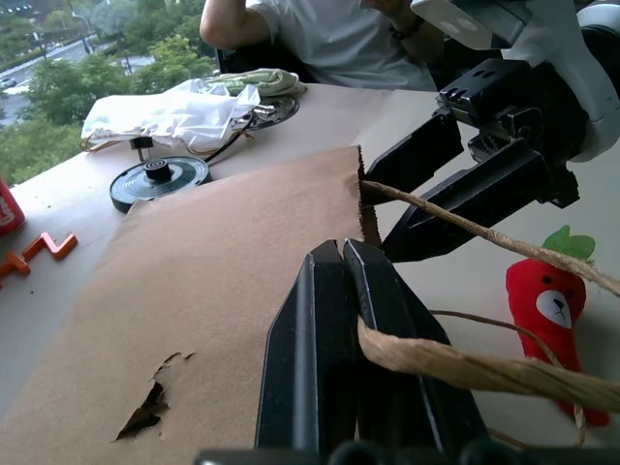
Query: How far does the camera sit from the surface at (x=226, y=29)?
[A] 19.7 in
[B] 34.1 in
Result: B
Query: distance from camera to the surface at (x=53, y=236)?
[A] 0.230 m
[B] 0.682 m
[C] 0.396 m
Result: C
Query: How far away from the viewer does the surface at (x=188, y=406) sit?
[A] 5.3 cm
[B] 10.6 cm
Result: B
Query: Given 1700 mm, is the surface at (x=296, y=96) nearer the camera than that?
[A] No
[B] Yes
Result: B
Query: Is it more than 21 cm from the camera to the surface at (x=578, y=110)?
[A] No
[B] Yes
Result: A
